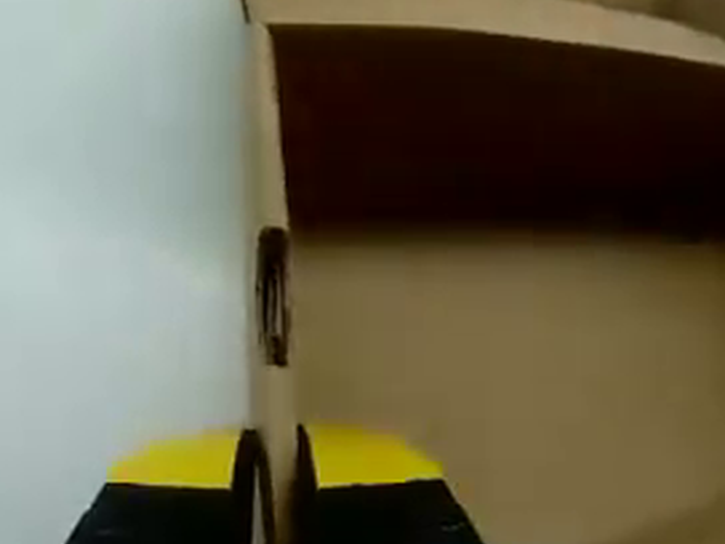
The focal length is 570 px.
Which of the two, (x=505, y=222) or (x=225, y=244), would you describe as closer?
(x=225, y=244)

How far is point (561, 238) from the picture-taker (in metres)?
0.227

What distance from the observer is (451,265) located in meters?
0.211

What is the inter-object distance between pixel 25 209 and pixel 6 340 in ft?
0.178

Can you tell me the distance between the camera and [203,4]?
0.840 ft

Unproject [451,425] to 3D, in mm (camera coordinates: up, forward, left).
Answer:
(-51, 184, -31)

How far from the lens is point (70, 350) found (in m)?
0.174

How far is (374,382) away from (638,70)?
13.8 centimetres

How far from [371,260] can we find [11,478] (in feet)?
0.484

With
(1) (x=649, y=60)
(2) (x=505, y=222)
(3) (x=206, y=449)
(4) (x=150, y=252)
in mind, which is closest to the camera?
(3) (x=206, y=449)

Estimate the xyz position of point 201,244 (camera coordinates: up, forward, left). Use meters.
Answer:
(0.010, 0.202, 0.059)

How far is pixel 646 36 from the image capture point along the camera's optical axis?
11.25 inches

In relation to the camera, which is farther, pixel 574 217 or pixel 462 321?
pixel 574 217

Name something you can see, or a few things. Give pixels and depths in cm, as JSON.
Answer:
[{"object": "open brown cardboard shoe box", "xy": [555, 340], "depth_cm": 20.6}]

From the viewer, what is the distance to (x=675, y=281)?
23.3 centimetres

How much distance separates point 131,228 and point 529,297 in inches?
6.02

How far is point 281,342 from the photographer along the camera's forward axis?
112 millimetres

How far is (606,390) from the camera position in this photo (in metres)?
0.200
